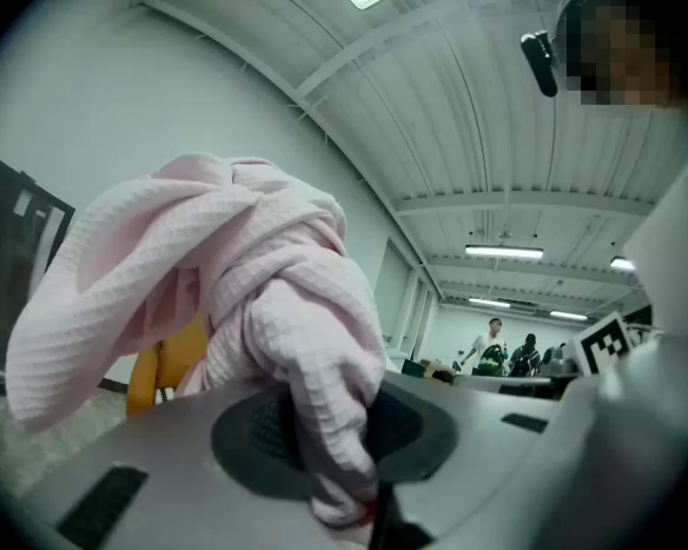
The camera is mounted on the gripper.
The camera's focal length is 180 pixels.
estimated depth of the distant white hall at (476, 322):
14 ft
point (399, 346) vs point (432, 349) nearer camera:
point (399, 346)
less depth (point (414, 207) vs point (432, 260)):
point (414, 207)
